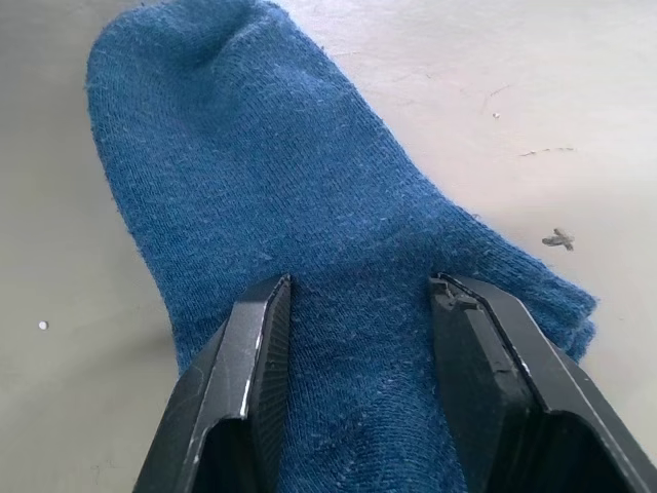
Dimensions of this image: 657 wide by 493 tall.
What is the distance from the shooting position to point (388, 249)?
99 millimetres

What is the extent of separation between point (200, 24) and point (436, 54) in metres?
0.092

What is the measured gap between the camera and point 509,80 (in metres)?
0.157

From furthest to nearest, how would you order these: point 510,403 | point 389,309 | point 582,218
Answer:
point 582,218
point 389,309
point 510,403

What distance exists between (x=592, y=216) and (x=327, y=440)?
0.106 meters

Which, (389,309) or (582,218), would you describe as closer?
(389,309)

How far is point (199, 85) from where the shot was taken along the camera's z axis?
12.2 centimetres

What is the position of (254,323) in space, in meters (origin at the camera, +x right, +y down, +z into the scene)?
(-0.012, 0.014, 0.073)

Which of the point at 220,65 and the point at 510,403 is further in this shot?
the point at 220,65

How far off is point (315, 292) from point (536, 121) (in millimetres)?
109

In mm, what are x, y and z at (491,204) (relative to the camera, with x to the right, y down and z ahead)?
(53, -13, 127)

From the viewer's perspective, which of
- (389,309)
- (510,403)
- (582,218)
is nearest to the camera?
(510,403)

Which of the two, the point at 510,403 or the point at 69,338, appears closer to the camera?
the point at 510,403

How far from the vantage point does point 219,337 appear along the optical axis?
71mm

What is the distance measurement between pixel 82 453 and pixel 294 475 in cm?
4.9

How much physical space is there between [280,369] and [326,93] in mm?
79

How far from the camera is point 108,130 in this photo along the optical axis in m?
0.111

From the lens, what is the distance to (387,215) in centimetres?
10.1

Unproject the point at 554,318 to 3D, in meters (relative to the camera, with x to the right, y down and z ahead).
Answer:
(0.052, 0.016, 0.090)

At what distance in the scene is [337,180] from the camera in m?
0.107

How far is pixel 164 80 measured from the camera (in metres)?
0.121

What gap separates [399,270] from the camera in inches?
3.85
